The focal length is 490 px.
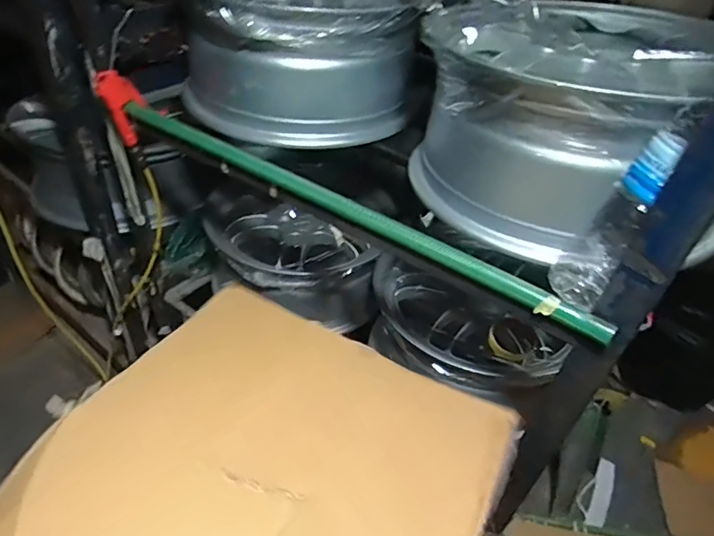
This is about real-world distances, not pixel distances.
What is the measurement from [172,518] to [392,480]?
0.22m

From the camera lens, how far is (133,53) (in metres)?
2.02

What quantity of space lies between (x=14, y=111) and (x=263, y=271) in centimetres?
96.4

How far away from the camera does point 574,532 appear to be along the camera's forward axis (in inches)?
62.44

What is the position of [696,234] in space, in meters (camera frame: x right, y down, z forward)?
(0.298, -0.029, 0.430)

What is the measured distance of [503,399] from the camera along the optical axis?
2.970 feet

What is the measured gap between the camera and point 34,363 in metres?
1.92

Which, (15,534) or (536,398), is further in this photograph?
(536,398)

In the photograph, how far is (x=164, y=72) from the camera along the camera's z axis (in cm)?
210.4

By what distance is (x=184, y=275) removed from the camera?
1.32 meters

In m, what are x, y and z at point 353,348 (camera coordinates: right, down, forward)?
(-0.005, 0.100, 0.608)

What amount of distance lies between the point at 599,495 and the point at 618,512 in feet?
0.23

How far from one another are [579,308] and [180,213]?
48.42 inches

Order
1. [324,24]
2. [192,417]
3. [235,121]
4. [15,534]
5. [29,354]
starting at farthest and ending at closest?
[29,354] > [235,121] > [324,24] > [192,417] > [15,534]

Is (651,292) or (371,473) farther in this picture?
(371,473)

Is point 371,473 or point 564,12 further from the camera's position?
point 564,12

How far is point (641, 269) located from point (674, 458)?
1857 mm

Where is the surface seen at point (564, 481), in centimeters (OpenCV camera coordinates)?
(68.7, 70.9, 162.7)

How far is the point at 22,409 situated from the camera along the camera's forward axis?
1759mm

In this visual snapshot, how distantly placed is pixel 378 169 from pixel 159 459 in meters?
0.97

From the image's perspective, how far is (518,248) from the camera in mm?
616

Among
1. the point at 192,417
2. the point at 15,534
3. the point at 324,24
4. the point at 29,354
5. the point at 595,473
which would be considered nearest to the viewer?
the point at 15,534

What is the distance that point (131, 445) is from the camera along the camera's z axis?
50.7cm
